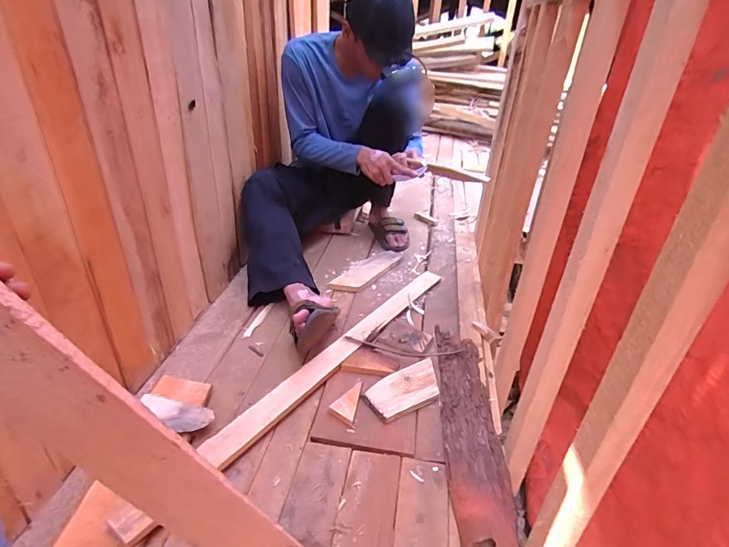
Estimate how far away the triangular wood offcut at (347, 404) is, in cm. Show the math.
Edge pixels: (359, 381), (348, 425)
True span ≈ 9.3 cm
Apparent span = √((359 - 348)² + (425 - 381)²) = 45 px
Focal length ≈ 430 px
Depth = focal length · true span / apparent span = 430 · 9.3 / 45 = 88.9 cm
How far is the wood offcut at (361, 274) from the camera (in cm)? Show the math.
Edge pixels: (328, 286), (402, 254)
True span ≈ 24.8 cm
Apparent span = √((402 - 328)² + (286 - 254)²) = 81 px
Depth = focal length · true span / apparent span = 430 · 24.8 / 81 = 131.7 cm
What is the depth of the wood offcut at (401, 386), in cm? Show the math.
Edge pixels: (370, 406), (436, 376)
True span ≈ 15.1 cm
Apparent span = √((436 - 370)² + (406 - 376)²) = 72 px
Depth = focal length · true span / apparent span = 430 · 15.1 / 72 = 90.2 cm
